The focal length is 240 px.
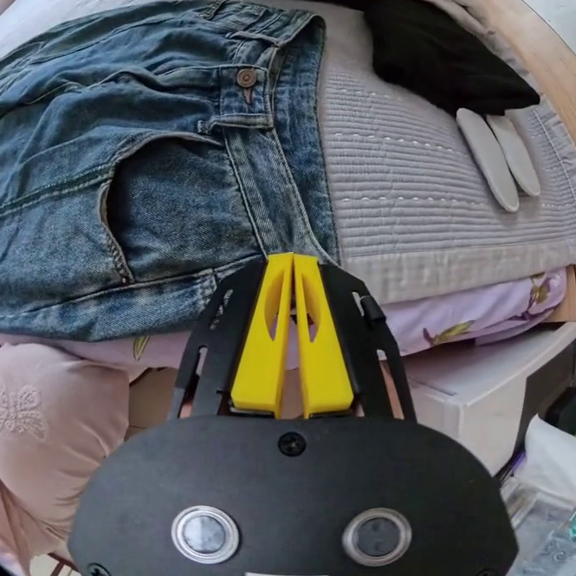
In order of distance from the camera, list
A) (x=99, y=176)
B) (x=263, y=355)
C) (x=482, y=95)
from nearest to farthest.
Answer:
(x=263, y=355), (x=99, y=176), (x=482, y=95)

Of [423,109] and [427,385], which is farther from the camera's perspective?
[427,385]

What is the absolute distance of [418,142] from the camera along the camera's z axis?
0.727 feet

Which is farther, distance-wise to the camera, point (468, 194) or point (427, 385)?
point (427, 385)

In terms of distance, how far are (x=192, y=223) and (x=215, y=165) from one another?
52 millimetres

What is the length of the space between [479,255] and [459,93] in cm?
23.2

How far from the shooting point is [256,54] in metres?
0.186

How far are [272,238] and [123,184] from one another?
0.132m

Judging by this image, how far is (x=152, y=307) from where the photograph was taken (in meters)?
0.180

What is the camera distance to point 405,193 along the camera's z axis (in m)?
0.214

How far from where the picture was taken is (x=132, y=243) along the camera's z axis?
0.168 metres

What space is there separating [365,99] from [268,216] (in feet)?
0.648

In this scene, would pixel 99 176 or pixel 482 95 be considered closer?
pixel 99 176

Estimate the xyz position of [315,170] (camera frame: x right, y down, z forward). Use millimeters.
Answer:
(24, -103, 198)

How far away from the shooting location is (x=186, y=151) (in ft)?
0.564

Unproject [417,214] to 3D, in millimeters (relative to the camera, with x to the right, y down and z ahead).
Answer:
(131, -71, 216)

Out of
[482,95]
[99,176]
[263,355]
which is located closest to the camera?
[263,355]

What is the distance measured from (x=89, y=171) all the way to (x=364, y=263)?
260 mm

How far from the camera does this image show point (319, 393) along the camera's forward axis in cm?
6.5

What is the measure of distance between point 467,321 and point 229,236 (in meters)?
0.259

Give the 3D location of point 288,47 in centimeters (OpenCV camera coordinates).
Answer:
(-0.2, -28.5, 20.0)

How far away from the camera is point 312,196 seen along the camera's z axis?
7.72 inches

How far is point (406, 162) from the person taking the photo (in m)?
0.216
